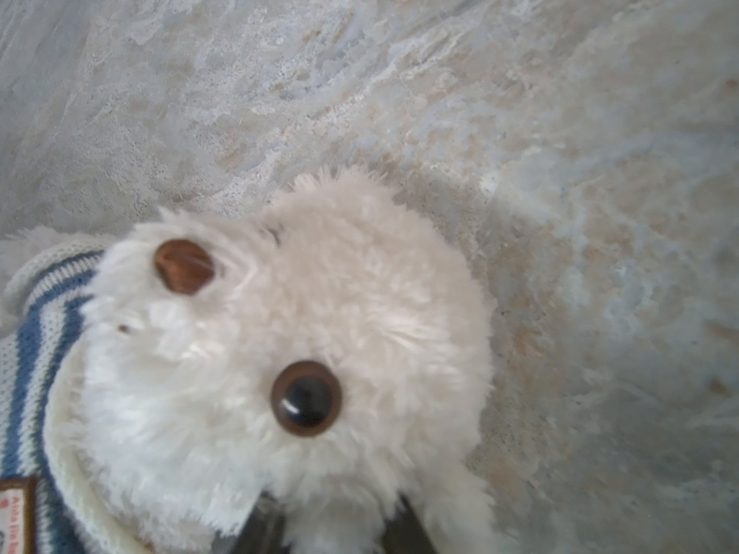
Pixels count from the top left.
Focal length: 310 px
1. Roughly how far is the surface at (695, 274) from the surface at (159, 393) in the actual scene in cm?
17.5
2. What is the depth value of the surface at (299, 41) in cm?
19.6
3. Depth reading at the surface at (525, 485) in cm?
12.1
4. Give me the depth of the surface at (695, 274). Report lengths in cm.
12.7
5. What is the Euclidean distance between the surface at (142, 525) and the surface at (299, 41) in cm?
23.4
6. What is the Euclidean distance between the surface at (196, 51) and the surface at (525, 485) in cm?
30.7
